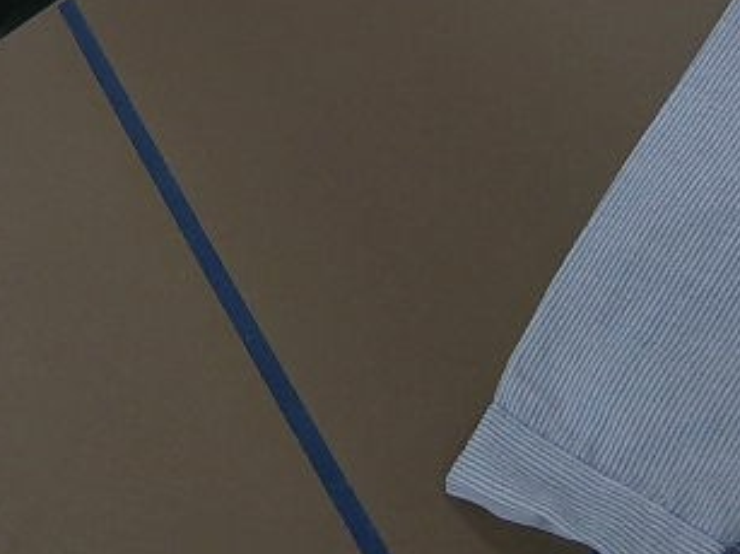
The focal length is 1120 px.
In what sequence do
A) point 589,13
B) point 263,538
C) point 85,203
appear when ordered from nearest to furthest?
point 263,538 < point 589,13 < point 85,203

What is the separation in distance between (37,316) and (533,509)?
0.259 meters

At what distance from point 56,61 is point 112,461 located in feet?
0.723

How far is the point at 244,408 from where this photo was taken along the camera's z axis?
1.666 feet

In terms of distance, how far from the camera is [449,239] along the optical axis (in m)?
0.506

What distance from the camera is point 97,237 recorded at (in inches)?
21.87

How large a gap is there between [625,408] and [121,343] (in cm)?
23.4

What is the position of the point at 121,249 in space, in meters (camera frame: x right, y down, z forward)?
(-0.122, -0.014, 0.550)

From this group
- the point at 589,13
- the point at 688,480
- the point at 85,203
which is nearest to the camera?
the point at 688,480

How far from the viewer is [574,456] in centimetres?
46.0

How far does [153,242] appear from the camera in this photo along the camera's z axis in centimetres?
54.6

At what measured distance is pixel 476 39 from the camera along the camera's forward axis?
1.751 ft

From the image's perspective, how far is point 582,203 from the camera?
495 millimetres

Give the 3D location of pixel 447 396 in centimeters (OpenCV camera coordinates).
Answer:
(3.3, 5.1, 48.6)

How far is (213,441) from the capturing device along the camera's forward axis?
19.97 inches

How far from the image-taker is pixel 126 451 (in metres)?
0.517

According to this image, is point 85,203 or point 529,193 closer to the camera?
point 529,193

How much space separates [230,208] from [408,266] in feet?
0.314

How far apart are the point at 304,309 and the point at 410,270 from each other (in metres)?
0.052

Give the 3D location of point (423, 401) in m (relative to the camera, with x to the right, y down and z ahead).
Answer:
(0.023, 0.053, 0.488)

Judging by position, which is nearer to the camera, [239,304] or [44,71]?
[239,304]

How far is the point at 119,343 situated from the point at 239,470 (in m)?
0.089

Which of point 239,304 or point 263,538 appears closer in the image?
point 263,538
